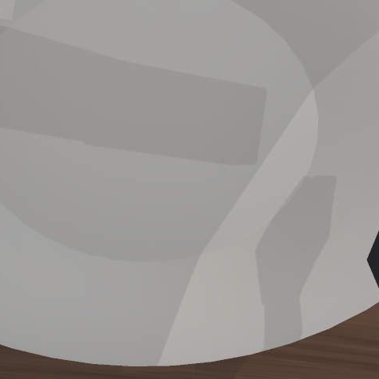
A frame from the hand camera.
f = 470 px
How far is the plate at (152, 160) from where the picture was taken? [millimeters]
110
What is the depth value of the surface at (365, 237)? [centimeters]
11.7
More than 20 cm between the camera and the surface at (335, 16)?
no
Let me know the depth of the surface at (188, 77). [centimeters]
9.5
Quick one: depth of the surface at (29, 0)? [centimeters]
8.2
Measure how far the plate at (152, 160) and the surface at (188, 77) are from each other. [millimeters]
23
